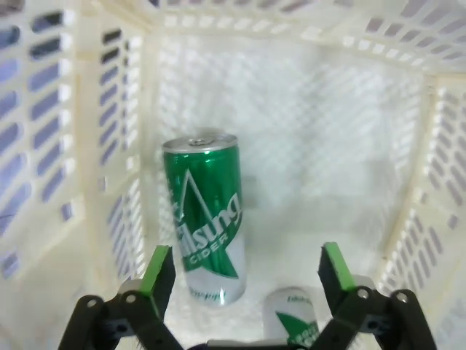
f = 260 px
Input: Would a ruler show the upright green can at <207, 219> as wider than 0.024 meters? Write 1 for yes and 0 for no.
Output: 1
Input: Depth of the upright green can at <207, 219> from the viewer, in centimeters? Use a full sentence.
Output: From the viewpoint of this photo, the upright green can at <207, 219> is 16.7 centimeters away.
